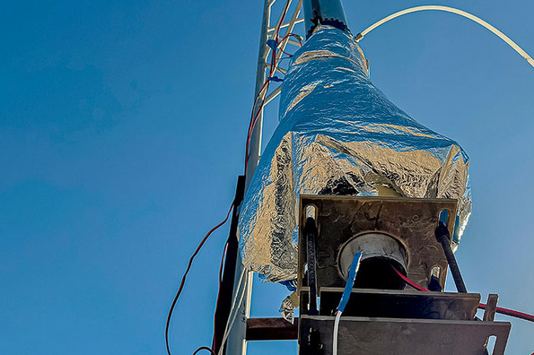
object length the metal plate @ (401, 304) ... 228 mm.
farther of the aluminum foil wrapping and the blue cable @ (350, 281) ... The aluminum foil wrapping.
the aluminum foil wrapping width, estimated ... 371 mm.
